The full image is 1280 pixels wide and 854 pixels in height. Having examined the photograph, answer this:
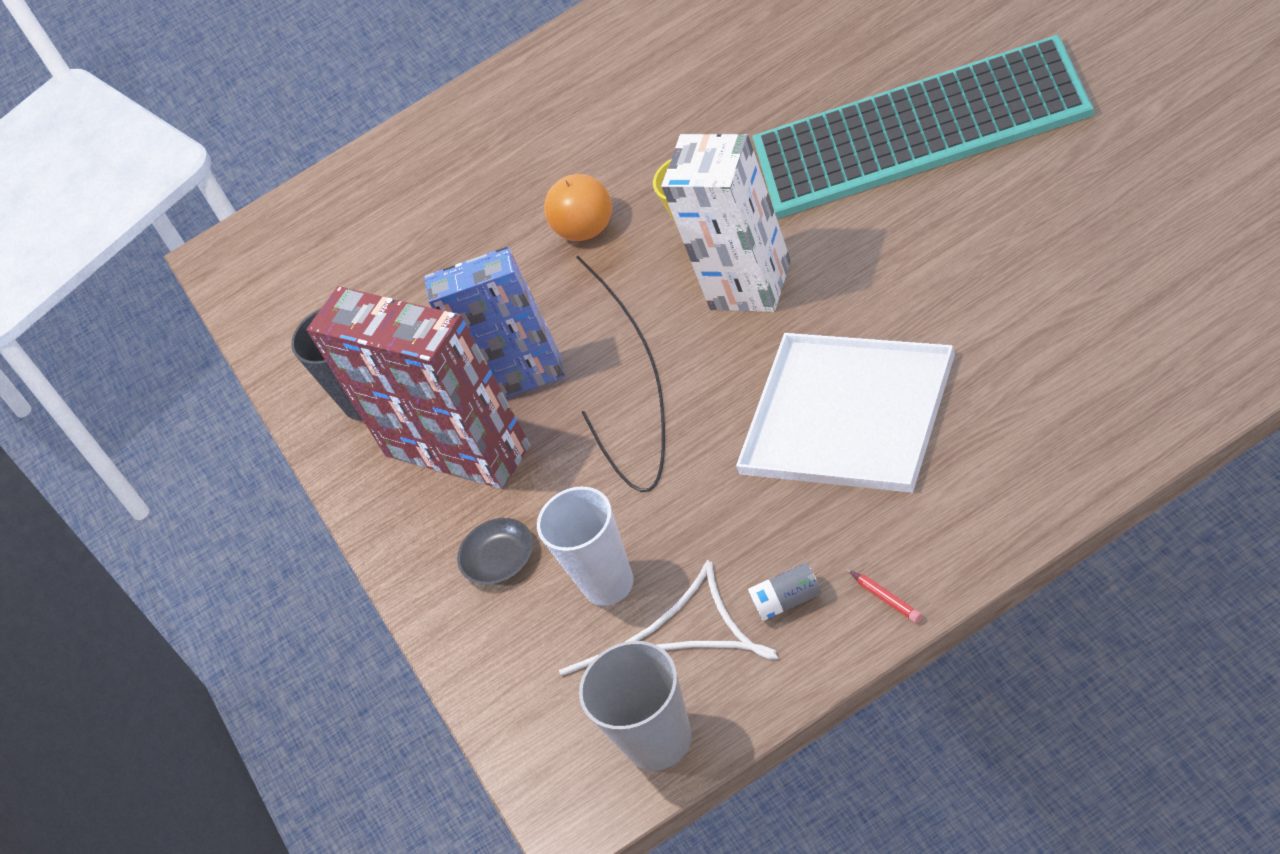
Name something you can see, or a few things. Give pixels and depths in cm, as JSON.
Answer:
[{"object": "bowl", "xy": [495, 551], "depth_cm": 208.9}, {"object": "battery", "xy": [785, 591], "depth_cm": 192.7}]

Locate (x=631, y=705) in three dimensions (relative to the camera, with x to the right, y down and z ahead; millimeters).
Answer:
(-8, 256, 1903)

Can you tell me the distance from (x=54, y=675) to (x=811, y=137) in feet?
3.259

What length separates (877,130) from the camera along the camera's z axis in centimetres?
228.6

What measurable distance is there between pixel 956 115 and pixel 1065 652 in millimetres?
777

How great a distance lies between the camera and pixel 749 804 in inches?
104.87

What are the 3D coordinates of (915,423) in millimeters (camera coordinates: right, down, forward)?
(271, -3, 2039)

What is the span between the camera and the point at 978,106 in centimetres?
226.5

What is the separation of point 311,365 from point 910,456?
2.090 ft

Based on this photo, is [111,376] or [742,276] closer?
[742,276]

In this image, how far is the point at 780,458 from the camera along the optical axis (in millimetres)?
2060

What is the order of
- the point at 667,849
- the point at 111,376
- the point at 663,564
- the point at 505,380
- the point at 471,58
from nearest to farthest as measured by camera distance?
1. the point at 663,564
2. the point at 505,380
3. the point at 667,849
4. the point at 111,376
5. the point at 471,58

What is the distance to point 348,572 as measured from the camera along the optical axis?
3098mm

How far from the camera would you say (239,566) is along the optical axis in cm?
316.7

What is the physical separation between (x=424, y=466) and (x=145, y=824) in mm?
461

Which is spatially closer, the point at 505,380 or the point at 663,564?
the point at 663,564

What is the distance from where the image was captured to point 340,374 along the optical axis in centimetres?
210.6

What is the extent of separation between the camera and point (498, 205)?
7.918 feet
